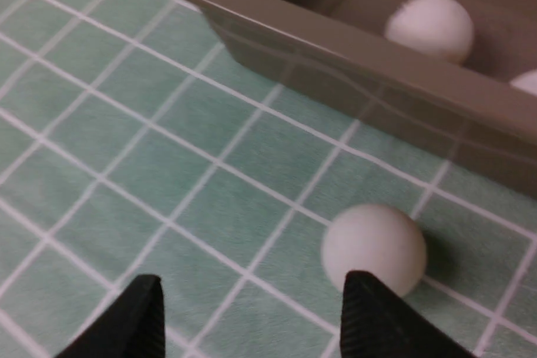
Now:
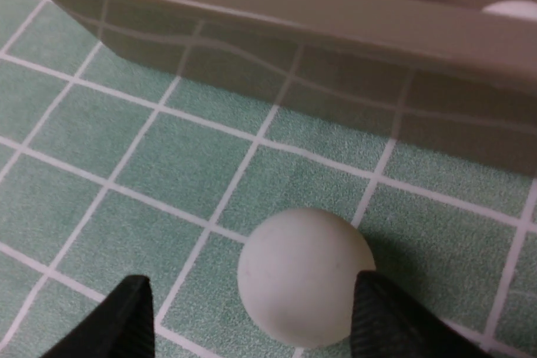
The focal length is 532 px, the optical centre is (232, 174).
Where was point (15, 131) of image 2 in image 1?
[145, 109]
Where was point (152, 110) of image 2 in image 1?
[256, 108]
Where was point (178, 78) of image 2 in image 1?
[280, 85]
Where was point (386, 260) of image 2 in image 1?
[431, 250]
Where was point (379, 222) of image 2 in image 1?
[428, 222]
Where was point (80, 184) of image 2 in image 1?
[195, 159]
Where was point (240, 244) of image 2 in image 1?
[319, 223]
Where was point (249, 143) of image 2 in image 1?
[333, 146]
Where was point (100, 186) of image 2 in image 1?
[211, 163]
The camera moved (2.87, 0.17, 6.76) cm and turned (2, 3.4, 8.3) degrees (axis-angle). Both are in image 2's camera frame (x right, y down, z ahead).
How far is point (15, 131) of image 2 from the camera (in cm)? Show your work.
Match in image 1: (145, 109)
Lens distortion: small
Without the rotation = (145, 109) rotated by (-2, -3.4, -8.3) degrees = (105, 143)
Disparity in x = 105 - 15 = 90 px
Pixels from centre = 105 - 232 = -127 px
Depth = (focal length · move right - pixels from centre · move ahead) / disparity = (532 · 2.87 - (-127) · 6.76) / 90 = (1526.84 - (-858.52)) / 90 = 2385.36 / 90 = 26.5 cm
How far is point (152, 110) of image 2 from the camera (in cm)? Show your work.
Match in image 1: (256, 108)
Lens distortion: small
Without the rotation = (256, 108) rotated by (-2, -3.4, -8.3) degrees = (216, 126)
Disparity in x = 216 - 152 = 64 px
Pixels from centre = 216 - 232 = -16 px
Depth = (focal length · move right - pixels from centre · move ahead) / disparity = (532 · 2.87 - (-16) · 6.76) / 64 = (1526.84 - (-108.16)) / 64 = 1635 / 64 = 25.5 cm
